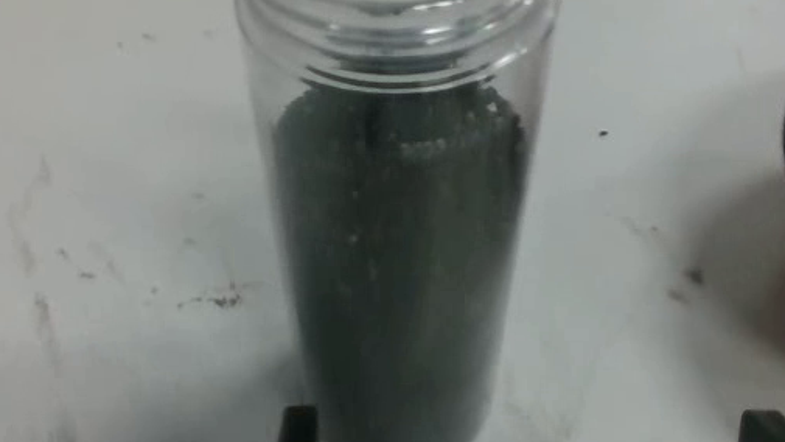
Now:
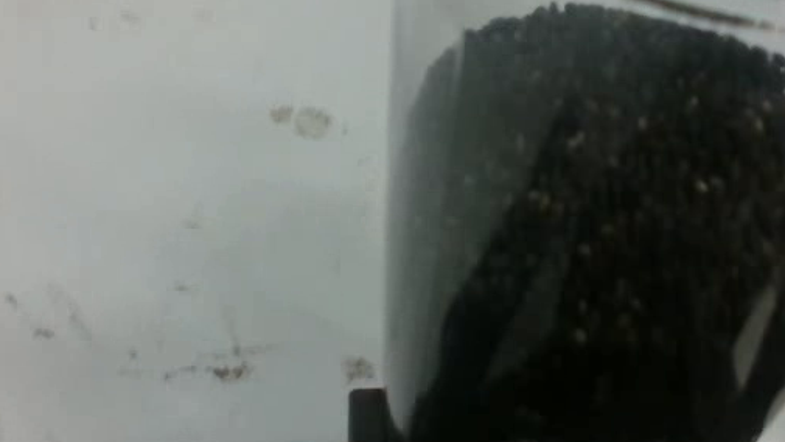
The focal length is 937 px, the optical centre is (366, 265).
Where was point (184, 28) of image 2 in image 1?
[192, 44]
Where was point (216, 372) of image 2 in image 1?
[217, 302]
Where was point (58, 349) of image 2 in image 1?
[98, 287]
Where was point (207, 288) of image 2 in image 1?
[210, 242]
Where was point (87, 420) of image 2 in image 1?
[120, 337]
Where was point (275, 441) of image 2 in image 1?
[260, 349]
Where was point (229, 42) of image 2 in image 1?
[228, 54]
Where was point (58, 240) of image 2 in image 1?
[96, 208]
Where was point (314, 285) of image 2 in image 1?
hidden
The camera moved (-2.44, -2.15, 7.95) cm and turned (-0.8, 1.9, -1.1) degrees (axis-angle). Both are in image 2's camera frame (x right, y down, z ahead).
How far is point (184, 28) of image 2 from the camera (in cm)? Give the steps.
Match in image 1: (192, 44)
Lens distortion: small
Without the rotation = (192, 44) rotated by (0.8, -1.9, 1.1) degrees = (163, 25)
Disparity in x = 163 - 184 = -21 px
Pixels from centre = 163 - 366 = -203 px
Depth = (focal length * move right - pixels from centre * move ahead) / disparity = (937 * (-2.44) - (-203) * 7.95) / (-21) = (-2286.28 - (-1613.85)) / (-21) = -672.43 / (-21) = 32.0 cm
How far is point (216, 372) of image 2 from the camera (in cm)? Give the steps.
Match in image 1: (217, 302)
Lens distortion: small
Without the rotation = (217, 302) rotated by (0.8, -1.9, 1.1) degrees = (184, 286)
Disparity in y = 286 - 372 = -86 px
Pixels from centre = 286 - 265 = 21 px
Depth = (focal length * move down - pixels from centre * move ahead) / disparity = (937 * (-2.15) - 21 * 7.95) / (-86) = (-2014.55 - 166.95) / (-86) = -2181.5 / (-86) = 25.4 cm
